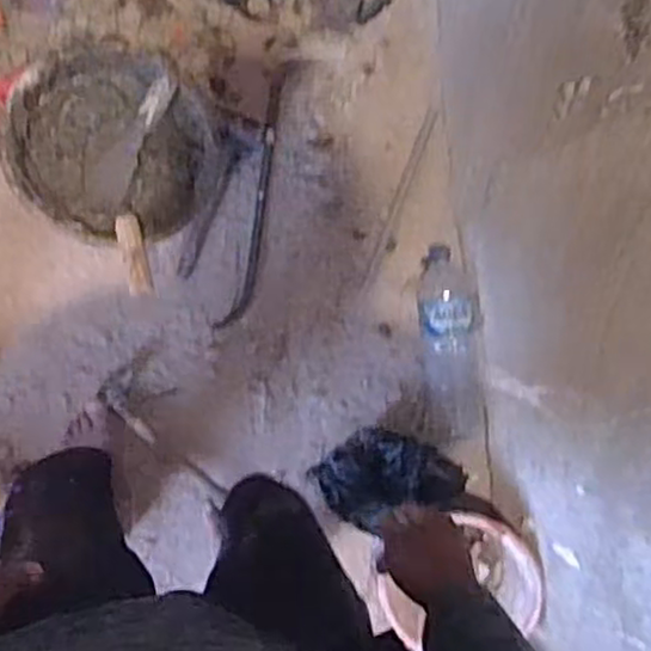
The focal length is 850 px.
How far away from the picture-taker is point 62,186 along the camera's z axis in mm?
1225

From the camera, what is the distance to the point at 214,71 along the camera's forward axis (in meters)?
1.404

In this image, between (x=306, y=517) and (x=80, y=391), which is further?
(x=80, y=391)

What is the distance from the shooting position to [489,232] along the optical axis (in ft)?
4.411

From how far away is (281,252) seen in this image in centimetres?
144.0

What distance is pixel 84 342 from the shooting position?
135.3cm

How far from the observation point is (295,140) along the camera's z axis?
1.435m

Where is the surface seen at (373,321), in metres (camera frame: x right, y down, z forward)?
(0.078, -0.003, 1.491)

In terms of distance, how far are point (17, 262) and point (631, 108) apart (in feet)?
2.970

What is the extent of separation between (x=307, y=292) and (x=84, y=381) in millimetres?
405

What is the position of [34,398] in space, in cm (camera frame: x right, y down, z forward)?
(-47.9, 11.9, 134.0)

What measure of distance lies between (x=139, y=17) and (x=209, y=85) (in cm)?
14.8

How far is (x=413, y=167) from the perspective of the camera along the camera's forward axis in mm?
1485

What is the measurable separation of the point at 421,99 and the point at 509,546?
2.474ft

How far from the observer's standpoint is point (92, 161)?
4.044 ft

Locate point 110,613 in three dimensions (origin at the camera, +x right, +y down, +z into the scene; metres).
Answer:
(-0.150, 0.201, 0.563)

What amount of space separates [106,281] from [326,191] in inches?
15.60

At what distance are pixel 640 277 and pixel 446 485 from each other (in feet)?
1.756

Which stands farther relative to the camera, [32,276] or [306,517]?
[32,276]

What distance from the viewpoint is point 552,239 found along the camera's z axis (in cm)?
117.1
